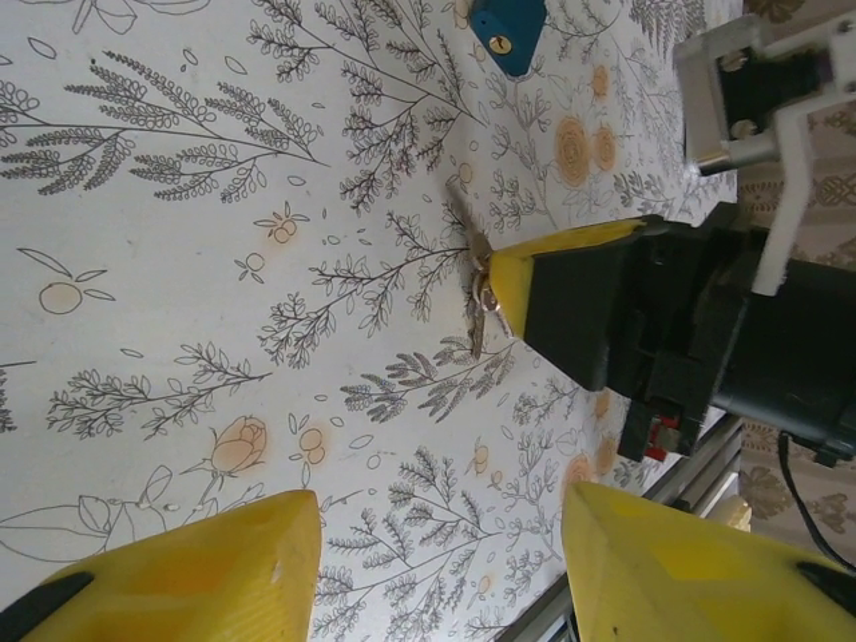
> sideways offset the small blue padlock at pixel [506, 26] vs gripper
Right: 29 millimetres
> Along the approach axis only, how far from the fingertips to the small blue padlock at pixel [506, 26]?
About 188 millimetres
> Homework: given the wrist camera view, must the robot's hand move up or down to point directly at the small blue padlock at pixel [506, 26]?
Up
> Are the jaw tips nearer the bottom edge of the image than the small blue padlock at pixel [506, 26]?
Yes
